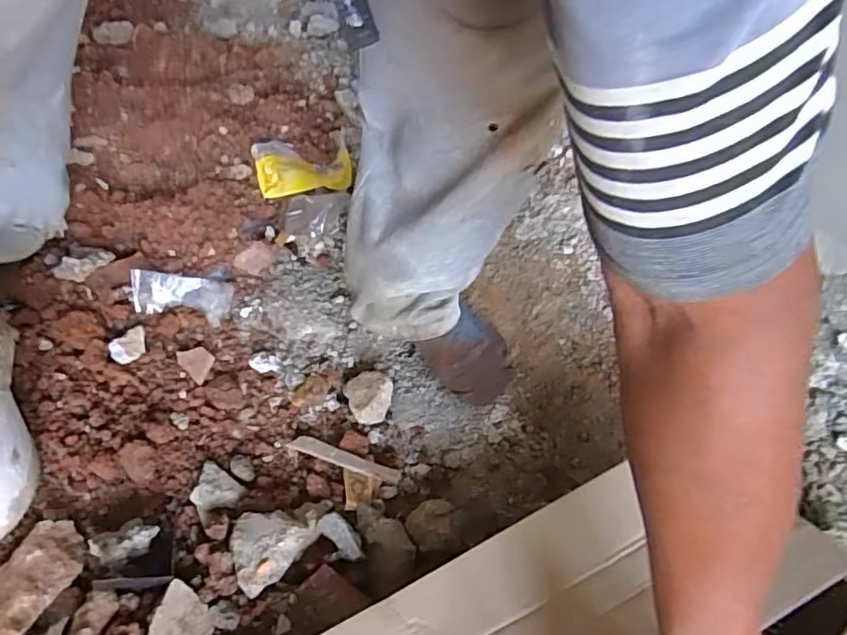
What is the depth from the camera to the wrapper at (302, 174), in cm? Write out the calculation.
Opposite edges: (254, 172), (352, 161)
Actual size parallel to the image plane ~ 14.7 cm
Size in pixels = sqrt((352 - 254)**2 + (172 - 161)**2) = 99 px
Focal length ~ 600 px
Distance from the camera = focal length * actual size / size in pixels = 600 * 14.7 / 99 = 89.1 cm
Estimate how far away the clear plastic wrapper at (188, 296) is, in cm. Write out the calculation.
Opposite edges: (130, 288), (232, 304)
Actual size parallel to the image plane ~ 13.8 cm
Size in pixels = sqrt((232 - 130)**2 + (304 - 288)**2) = 103 px
Distance from the camera = focal length * actual size / size in pixels = 600 * 13.8 / 103 = 80.4 cm
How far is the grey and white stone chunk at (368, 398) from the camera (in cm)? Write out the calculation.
Opposite edges: (368, 370), (368, 427)
Actual size parallel to the image plane ~ 6.8 cm
Size in pixels = 427 - 370 = 57 px
Distance from the camera = focal length * actual size / size in pixels = 600 * 6.8 / 57 = 71.6 cm
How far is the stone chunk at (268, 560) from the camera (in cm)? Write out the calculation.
Opposite edges: (230, 535), (318, 535)
Actual size parallel to the image plane ~ 8.9 cm
Size in pixels = 318 - 230 = 88 px
Distance from the camera = focal length * actual size / size in pixels = 600 * 8.9 / 88 = 60.7 cm
